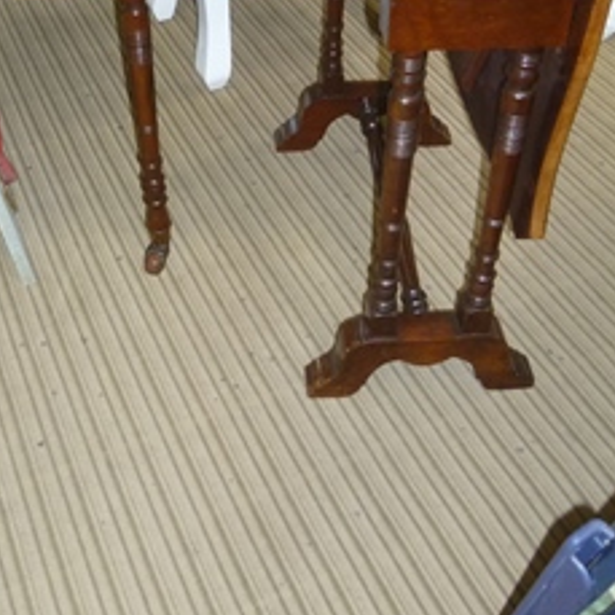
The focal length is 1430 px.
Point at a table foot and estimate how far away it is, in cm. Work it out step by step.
Pixel: (417, 350)
Endpoints: (307, 366), (519, 353)
Span in the image = √((519 − 307)² + (366 − 353)²) = 212 px
Actual span ≈ 28.4 cm
Distance from the camera = focal length × actual span / span in the image = 1430 × 28.4 / 212 = 191.6 cm
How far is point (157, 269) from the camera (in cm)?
211.0
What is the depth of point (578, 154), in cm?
232.7
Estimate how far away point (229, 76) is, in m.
2.516
